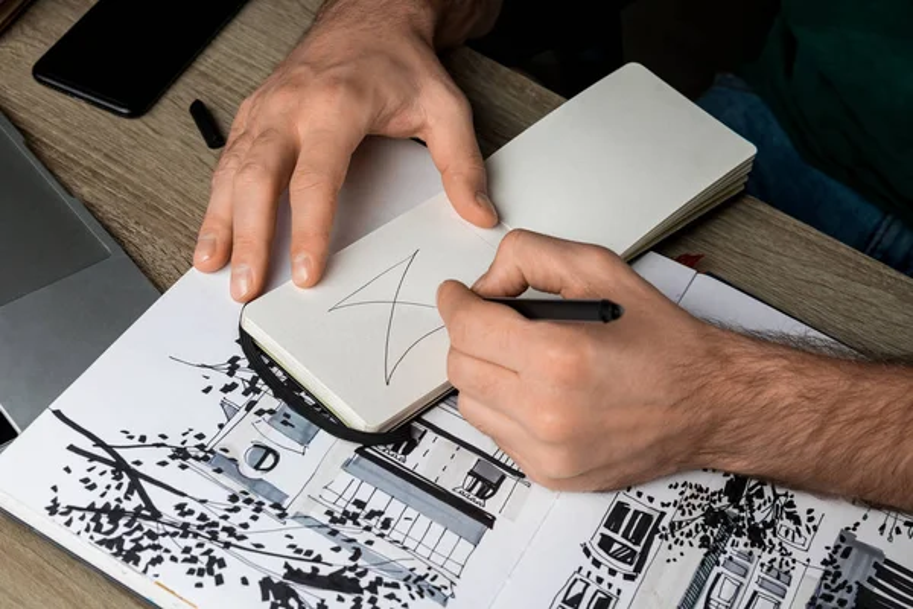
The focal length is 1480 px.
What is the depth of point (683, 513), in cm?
74.2
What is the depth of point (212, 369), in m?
0.765
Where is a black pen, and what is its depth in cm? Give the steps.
Pixel: (563, 309)
Endpoints: (484, 299), (621, 312)
Size in pixels = √((621 − 484)² + (312 − 299)²) = 138 px
Actual size ≈ 6.5 cm
Depth = focal length × actual size ÷ size in pixels = 1480 × 6.5 ÷ 138 = 69.7 cm
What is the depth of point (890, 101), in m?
0.993
